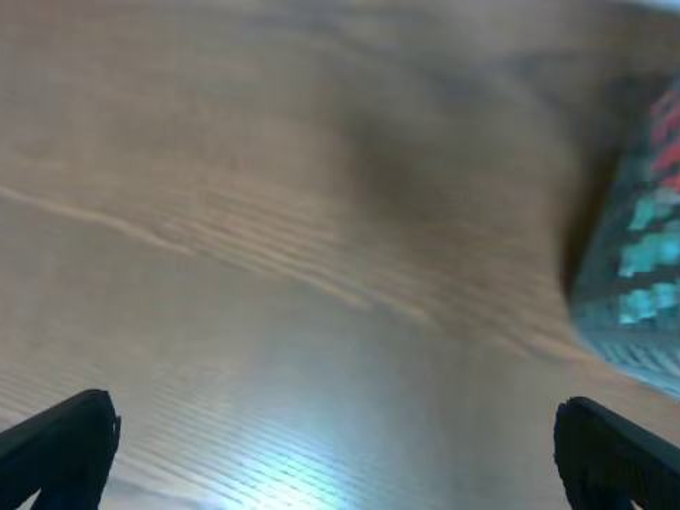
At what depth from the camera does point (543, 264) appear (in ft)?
1.263

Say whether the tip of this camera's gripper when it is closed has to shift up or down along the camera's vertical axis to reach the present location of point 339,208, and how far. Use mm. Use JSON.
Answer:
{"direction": "up", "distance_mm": 74}

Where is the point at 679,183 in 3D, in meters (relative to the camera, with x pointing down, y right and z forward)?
(-0.038, 0.182, 0.246)

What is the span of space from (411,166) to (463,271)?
0.102m

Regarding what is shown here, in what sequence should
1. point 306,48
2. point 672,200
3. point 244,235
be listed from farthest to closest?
point 306,48 > point 244,235 > point 672,200

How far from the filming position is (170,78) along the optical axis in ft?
1.414

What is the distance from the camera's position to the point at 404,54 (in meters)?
0.428

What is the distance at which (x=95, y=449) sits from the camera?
89 millimetres

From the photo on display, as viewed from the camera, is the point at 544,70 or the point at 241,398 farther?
the point at 544,70

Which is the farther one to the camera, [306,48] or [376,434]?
[306,48]

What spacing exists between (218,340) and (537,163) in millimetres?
313

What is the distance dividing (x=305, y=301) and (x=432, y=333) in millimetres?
108

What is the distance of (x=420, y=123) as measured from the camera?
414mm

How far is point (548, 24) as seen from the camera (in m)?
0.429

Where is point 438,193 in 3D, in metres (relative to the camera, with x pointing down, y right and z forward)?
(-0.053, 0.085, 0.400)

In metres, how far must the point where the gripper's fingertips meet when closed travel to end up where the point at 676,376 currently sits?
0.240

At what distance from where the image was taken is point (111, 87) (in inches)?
16.97

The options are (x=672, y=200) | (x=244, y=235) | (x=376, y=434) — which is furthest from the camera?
(x=244, y=235)

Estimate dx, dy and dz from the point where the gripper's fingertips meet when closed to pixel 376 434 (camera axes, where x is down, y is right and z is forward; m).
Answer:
(0.108, 0.030, 0.268)

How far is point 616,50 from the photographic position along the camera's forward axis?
1.382 ft

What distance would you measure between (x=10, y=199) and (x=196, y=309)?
0.669 ft

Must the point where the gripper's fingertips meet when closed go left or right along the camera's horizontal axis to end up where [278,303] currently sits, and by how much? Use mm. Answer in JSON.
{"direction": "left", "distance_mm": 50}

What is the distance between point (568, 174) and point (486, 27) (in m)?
0.160

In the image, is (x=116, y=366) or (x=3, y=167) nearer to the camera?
(x=116, y=366)

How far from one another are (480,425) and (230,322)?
0.717ft

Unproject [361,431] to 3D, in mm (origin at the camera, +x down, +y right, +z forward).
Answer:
(140, 17, 363)

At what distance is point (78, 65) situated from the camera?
436 mm
